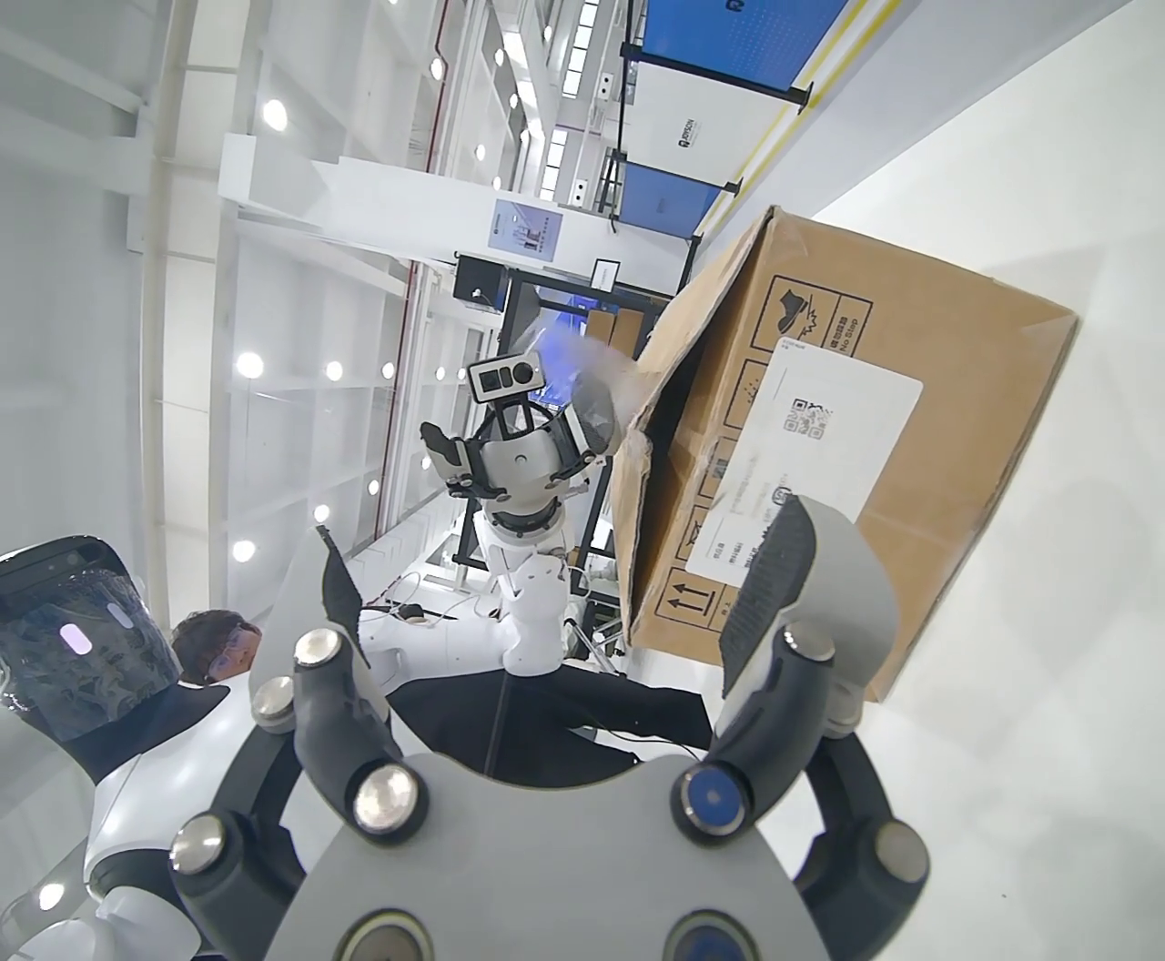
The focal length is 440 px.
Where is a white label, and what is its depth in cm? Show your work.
Position in the image: (820, 457)
Opposite edges: (730, 586), (847, 356)
Size in pixels = √((847 - 730)² + (586 - 356)²) = 258 px
Physical size ≈ 13.4 cm
Depth = focal length × physical size / size in pixels = 440 × 13.4 / 258 = 22.9 cm
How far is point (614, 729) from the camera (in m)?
1.125
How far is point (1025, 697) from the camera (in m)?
0.185
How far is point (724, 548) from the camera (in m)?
0.243
